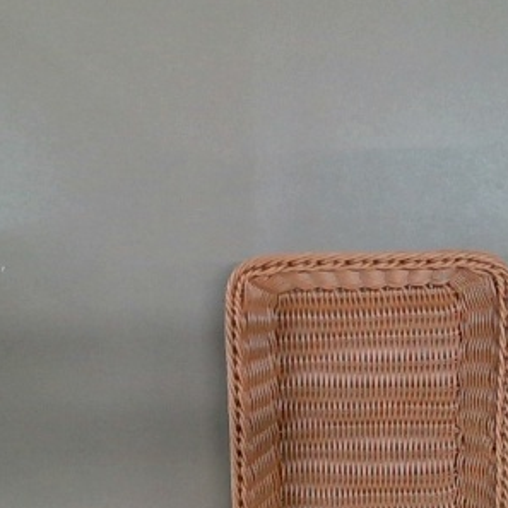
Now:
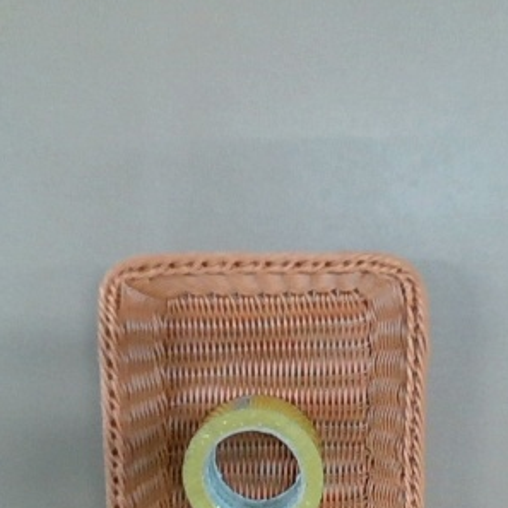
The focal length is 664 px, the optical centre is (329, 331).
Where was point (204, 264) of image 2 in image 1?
[318, 262]
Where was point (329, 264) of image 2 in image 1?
[430, 261]
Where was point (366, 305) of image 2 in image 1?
[457, 297]
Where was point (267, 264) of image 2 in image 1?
[375, 262]
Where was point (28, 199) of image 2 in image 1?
[155, 206]
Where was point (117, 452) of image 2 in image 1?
[240, 428]
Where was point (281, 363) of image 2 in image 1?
[380, 350]
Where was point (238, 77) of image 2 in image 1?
[342, 94]
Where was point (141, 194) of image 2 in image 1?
[255, 200]
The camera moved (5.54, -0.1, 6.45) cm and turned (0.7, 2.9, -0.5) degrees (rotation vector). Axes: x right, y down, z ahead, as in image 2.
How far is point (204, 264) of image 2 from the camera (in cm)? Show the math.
Match in image 1: (318, 262)
Lens distortion: small
Corrected for the turn = (318, 262) rotated by (-0.7, -2.9, 0.5) degrees = (285, 270)
Disparity in x = 285 - 204 = 81 px
Pixels from centre = 285 - 329 = -44 px
Depth = (focal length · move right - pixels from centre · move ahead) / disparity = (664 · 5.54 - (-44) · 6.45) / 81 = (3678.56 - (-283.8)) / 81 = 3962.36 / 81 = 48.9 cm
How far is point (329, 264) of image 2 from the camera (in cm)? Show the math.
Match in image 1: (430, 261)
Lens distortion: small
Corrected for the turn = (430, 261) rotated by (-0.7, -2.9, 0.5) degrees = (396, 270)
Disparity in x = 396 - 329 = 67 px
Pixels from centre = 396 - 329 = 67 px
Depth = (focal length · move right - pixels from centre · move ahead) / disparity = (664 · 5.54 - 67 · 6.45) / 67 = (3678.56 - 432.15) / 67 = 3246.41 / 67 = 48.5 cm
